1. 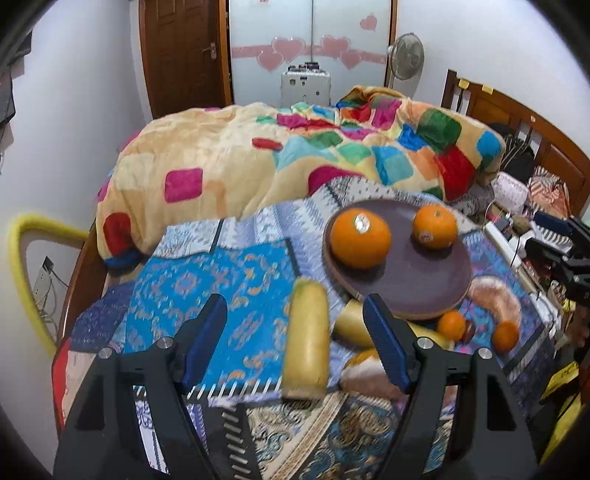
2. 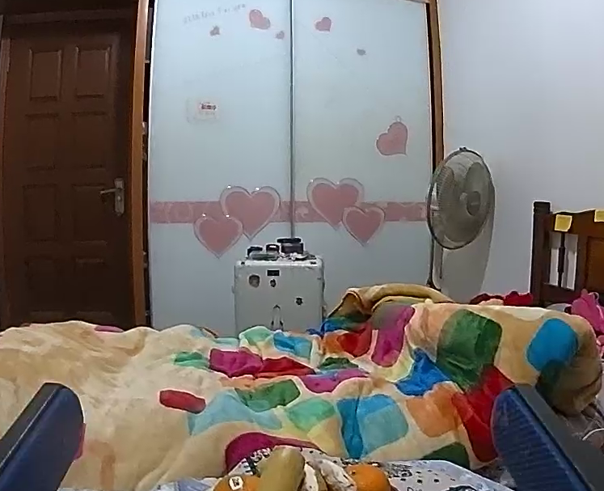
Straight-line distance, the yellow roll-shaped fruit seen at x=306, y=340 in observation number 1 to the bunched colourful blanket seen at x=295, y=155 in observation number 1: 0.38 meters.
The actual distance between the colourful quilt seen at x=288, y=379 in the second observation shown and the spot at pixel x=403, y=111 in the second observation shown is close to 1.85 meters.
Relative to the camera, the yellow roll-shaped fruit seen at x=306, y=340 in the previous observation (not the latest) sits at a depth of 0.17 meters.
